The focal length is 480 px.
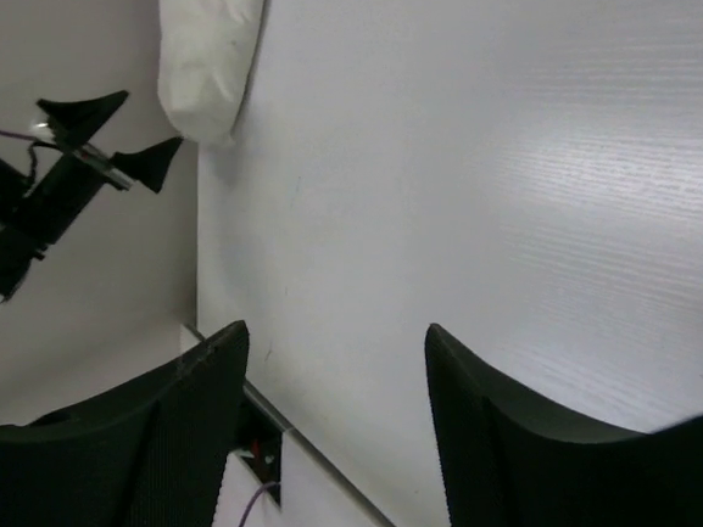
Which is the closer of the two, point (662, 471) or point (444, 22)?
point (662, 471)

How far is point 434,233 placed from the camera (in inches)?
14.98

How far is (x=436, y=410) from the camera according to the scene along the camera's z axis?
0.410 ft

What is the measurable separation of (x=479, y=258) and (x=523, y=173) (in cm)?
6.8

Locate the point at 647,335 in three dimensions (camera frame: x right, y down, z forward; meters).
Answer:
(0.163, 0.040, 0.259)

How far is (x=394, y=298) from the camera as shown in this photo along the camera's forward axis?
1.397ft

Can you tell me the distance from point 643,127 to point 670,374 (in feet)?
0.436

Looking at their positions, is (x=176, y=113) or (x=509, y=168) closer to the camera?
(x=509, y=168)

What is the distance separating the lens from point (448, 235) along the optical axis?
14.50 inches

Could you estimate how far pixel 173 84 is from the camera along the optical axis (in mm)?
674

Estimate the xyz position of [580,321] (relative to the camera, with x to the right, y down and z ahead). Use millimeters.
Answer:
(140, 36, 289)

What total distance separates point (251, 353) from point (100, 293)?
12.45 inches

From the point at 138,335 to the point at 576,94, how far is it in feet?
2.662

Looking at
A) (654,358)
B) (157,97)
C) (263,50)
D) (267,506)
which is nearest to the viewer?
(654,358)

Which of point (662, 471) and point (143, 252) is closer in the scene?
point (662, 471)

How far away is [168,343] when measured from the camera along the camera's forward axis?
90.1cm

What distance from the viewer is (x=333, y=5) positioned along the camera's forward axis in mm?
463

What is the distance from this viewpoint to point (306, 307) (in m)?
0.550

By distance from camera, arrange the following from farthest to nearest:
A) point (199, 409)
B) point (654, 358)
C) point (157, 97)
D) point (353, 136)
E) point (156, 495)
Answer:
point (157, 97)
point (353, 136)
point (654, 358)
point (199, 409)
point (156, 495)

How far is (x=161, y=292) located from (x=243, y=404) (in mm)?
304

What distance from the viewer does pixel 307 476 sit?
56.5 centimetres

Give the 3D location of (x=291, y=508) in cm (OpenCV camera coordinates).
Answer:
(-7.7, 31.4, 60.6)

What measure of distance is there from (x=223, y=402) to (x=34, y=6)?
78.4cm
